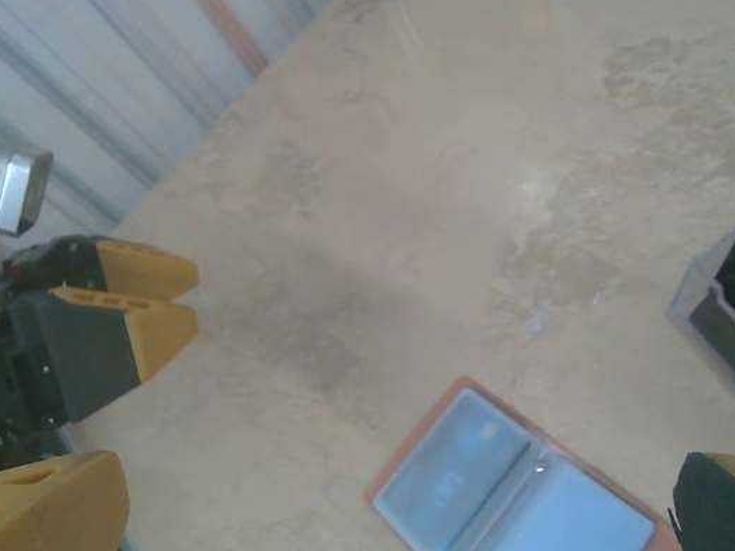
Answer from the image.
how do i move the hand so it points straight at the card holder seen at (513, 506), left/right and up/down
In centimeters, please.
right: 6.3, down: 18.7
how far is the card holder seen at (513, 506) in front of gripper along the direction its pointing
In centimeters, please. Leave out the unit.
15.6
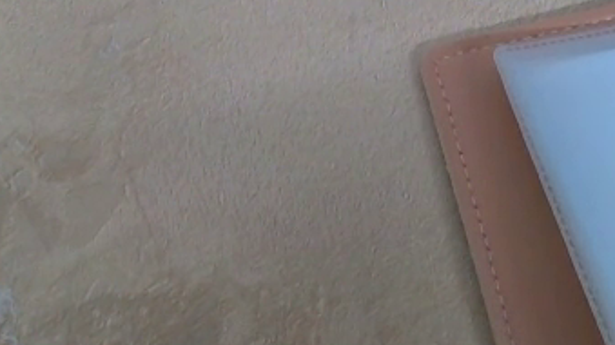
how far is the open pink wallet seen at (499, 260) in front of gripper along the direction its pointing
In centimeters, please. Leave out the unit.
5.0
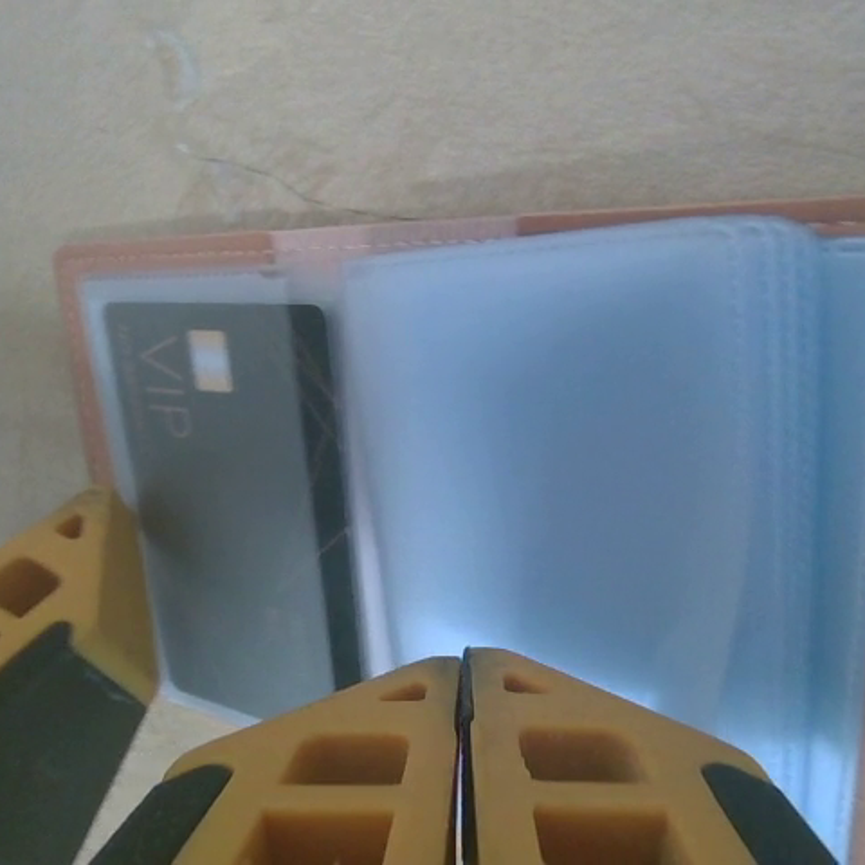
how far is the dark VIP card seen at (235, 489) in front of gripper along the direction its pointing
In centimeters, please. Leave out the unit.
4.5
